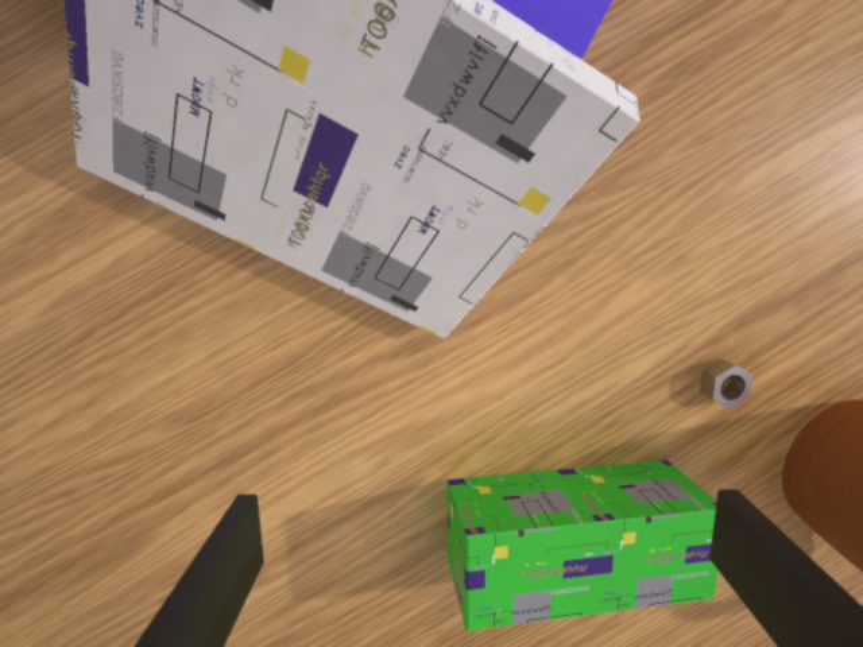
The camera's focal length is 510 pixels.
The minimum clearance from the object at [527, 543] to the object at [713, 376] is 3.7 cm.
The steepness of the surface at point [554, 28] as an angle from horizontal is 0 deg.
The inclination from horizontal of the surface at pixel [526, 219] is 40 deg.
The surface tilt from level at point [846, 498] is 86 deg.
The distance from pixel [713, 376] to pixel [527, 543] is 11.9 cm.
